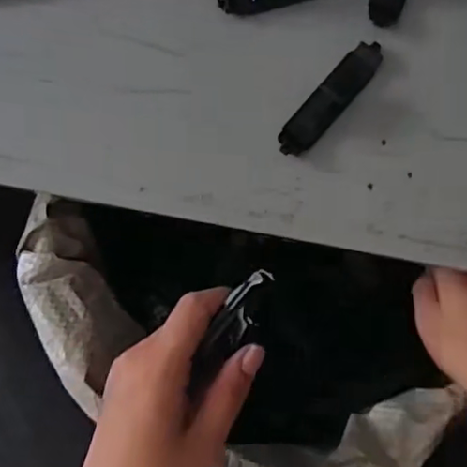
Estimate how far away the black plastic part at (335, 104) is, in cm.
33.5
